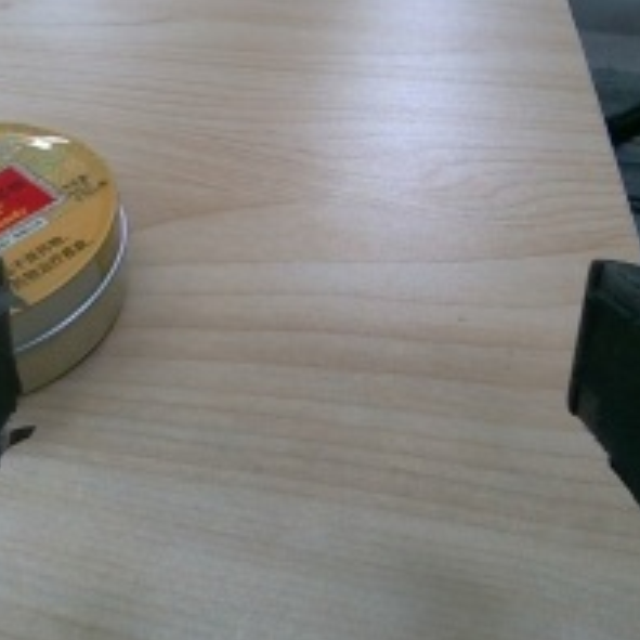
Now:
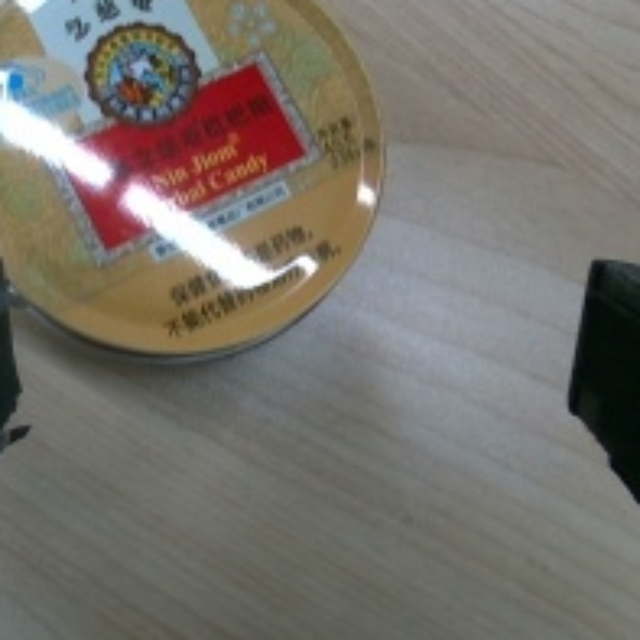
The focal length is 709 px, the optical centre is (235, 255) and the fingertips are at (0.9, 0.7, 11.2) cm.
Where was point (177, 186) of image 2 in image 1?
out of view
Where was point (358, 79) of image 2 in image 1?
[87, 154]
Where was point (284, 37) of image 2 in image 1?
[29, 150]
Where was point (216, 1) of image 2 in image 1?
out of view
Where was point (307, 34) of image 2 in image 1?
[45, 145]
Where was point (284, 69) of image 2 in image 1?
[31, 164]
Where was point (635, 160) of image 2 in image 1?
[354, 183]
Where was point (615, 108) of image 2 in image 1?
[326, 161]
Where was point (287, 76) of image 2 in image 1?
[34, 167]
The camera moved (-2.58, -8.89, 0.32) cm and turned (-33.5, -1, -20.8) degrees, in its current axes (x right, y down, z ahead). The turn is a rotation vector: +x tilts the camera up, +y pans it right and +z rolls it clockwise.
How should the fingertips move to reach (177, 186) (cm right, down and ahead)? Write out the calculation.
Same point in image 1: out of view, so can't triangulate
Estimated depth ≈ 11.1 cm
Right of the camera = (x − centre x) × depth / focal length = (177 − 235) × 11.1 / 709 = -0.9 cm
Down from the camera = (y − centre y) × depth / focal length = (186 − 255) × 11.1 / 709 = -1.1 cm
From the fingertips = (right, down, depth) − fingertips = (-0.9, -1.1, 11.1) − (0.9, 0.7, 11.2) = (-1.8, -1.8, -0.1) cm
Between the fingers? maybe
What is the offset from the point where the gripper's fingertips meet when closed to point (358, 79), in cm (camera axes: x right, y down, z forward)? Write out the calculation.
Same point in image 1: (87, 154)
Lens distortion: small
Corrected for the turn = (87, 154) rotated by (33.5, 1, 20.8) degrees = (206, -432)
Disparity in y = -432 − 79 = -511 px
Pixels from centre = -432 − 255 = -687 px
Depth = (focal length × move down − pixels from centre × move ahead) / disparity = (709 × (-8.89) − (-687) × 0.32) / (-511) = (-6303.01 − (-219.84)) / (-511) = -6083.17 / (-511) = 11.9 cm
Right of the camera = (x − centre x) × depth / focal length = (358 − 235) × 11.9 / 709 = 2.1 cm
Down from the camera = (y − centre y) × depth / focal length = (79 − 255) × 11.9 / 709 = -3.0 cm
From the fingertips = (right, down, depth) − fingertips = (2.1, -3.0, 11.9) − (0.9, 0.7, 11.2) = (1.2, -3.7, 0.7) cm
Between the fingers? no
